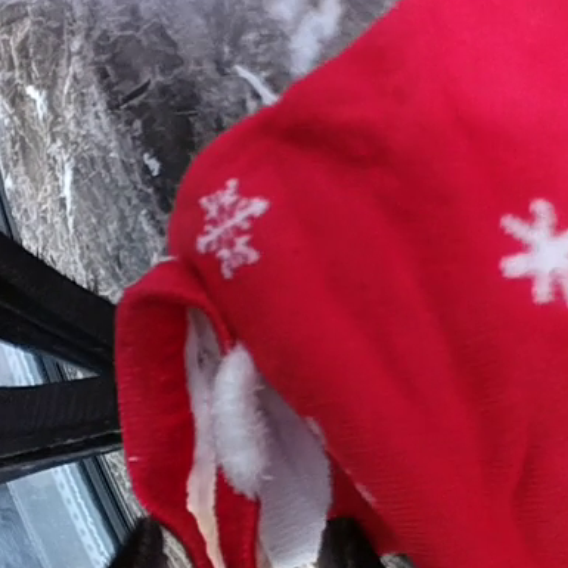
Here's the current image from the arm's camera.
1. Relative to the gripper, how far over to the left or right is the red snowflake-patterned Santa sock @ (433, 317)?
Around 0.022 m right.
